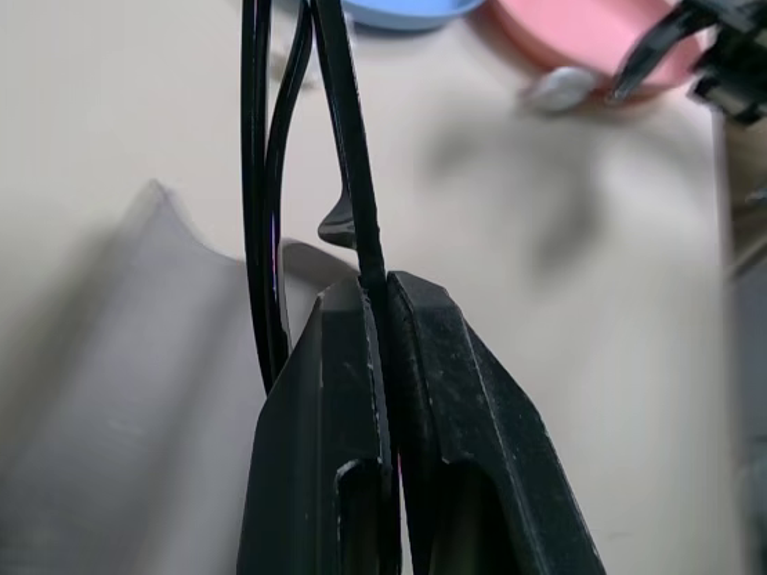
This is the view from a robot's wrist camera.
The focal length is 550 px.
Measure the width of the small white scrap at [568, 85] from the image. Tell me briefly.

Edge to edge, the small white scrap at [568, 85] spans 3 cm.

